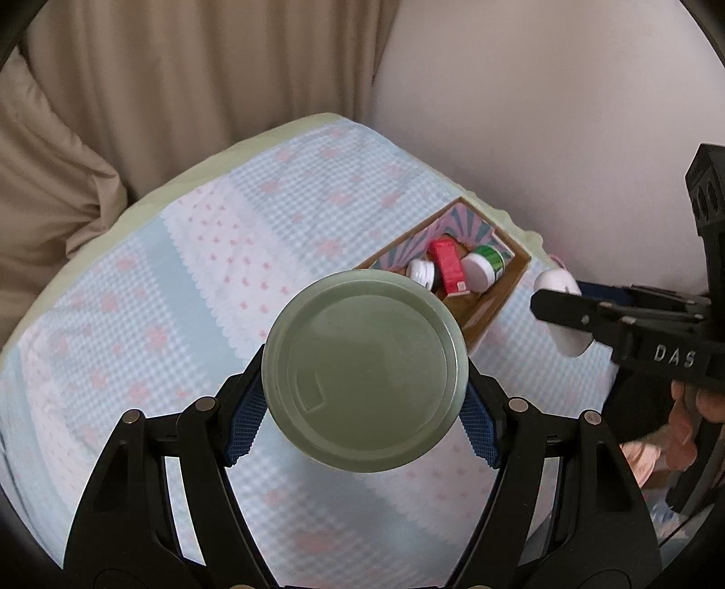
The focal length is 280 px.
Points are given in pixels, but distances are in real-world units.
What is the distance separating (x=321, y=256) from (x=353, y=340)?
0.423m

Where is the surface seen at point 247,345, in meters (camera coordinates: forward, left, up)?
(0.405, 0.180, -0.090)

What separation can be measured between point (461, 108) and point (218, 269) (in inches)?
28.34

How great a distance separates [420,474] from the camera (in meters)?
0.331

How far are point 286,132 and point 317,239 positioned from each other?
1.355ft

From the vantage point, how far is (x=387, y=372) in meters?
0.088

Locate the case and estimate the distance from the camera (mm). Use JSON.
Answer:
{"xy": [570, 341], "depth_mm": 154}

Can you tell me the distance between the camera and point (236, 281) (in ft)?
1.503

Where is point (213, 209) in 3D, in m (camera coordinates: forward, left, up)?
(0.530, 0.326, 0.172)

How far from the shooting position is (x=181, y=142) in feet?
1.679

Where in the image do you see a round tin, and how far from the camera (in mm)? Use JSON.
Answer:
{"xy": [365, 372], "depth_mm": 88}

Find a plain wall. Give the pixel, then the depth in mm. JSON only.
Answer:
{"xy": [544, 113], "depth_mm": 464}

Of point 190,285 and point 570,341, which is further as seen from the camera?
point 190,285

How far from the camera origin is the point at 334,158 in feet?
2.137

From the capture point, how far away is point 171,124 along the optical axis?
1.478 feet

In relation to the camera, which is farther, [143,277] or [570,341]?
[143,277]

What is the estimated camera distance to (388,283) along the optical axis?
0.096 m

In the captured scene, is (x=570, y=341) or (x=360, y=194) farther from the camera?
(x=360, y=194)

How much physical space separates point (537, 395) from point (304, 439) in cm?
47.2

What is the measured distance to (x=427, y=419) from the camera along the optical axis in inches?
3.29
